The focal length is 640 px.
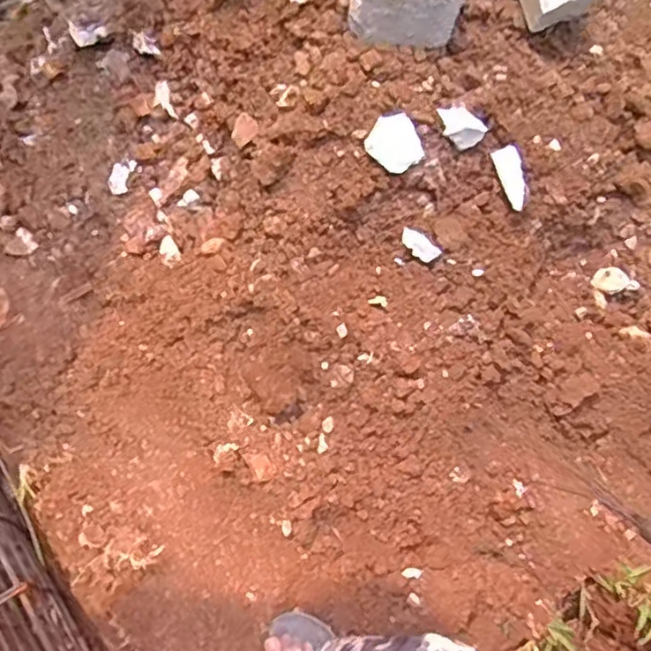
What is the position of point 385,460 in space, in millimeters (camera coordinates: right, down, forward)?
(94, 213, 1003)

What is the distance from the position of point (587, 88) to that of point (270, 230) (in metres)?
0.617

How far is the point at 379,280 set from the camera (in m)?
1.057

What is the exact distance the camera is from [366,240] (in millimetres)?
1067

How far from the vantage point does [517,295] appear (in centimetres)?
105.0

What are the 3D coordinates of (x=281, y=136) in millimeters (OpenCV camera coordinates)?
(-72, -314, 1057)

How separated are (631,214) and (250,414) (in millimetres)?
763

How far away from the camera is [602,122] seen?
1.120 metres

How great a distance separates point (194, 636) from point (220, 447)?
301 millimetres

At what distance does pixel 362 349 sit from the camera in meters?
1.016

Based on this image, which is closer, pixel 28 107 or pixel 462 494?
pixel 462 494

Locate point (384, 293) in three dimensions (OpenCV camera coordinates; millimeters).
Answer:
(97, -53, 1055)

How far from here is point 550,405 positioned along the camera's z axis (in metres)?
1.094

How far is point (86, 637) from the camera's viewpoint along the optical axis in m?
1.315

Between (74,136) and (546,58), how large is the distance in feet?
2.943

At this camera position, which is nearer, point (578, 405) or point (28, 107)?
point (578, 405)

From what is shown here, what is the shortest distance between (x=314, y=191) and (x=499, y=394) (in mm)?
464

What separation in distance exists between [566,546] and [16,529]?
1.106 m

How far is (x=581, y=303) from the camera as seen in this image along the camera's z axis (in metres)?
1.161

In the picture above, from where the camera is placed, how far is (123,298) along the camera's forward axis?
113.6 centimetres
